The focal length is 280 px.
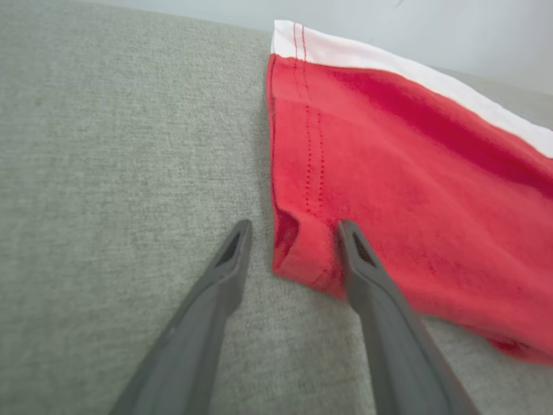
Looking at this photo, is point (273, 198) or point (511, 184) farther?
point (511, 184)

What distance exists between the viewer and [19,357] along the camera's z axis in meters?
0.06

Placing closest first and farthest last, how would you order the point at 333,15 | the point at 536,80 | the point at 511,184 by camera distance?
the point at 511,184, the point at 333,15, the point at 536,80

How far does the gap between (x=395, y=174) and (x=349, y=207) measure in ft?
0.08

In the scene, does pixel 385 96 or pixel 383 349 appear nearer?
pixel 383 349

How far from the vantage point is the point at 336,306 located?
3.50 inches

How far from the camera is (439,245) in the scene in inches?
3.92

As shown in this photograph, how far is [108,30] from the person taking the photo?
0.439ft

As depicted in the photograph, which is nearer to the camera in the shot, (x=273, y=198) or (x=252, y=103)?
(x=273, y=198)

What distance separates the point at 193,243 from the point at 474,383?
10.2cm

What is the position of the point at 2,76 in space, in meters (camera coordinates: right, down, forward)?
(-0.102, -0.049, 0.102)

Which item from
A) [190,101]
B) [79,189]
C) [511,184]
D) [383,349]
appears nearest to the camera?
[383,349]

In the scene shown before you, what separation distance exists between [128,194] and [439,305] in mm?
108

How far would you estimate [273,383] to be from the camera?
0.07m

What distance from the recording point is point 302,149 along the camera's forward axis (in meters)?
0.11

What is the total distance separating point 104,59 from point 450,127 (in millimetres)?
167

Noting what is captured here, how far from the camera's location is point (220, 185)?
10.0cm

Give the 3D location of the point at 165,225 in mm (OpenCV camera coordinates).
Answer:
(-34, 5, 88)

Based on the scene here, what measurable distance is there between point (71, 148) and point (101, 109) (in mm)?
21

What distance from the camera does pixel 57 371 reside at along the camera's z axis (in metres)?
0.07

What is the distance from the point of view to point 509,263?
0.332ft

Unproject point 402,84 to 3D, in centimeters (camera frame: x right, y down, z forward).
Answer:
(6.5, -6.4, 14.1)

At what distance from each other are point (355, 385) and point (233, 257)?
0.164 feet
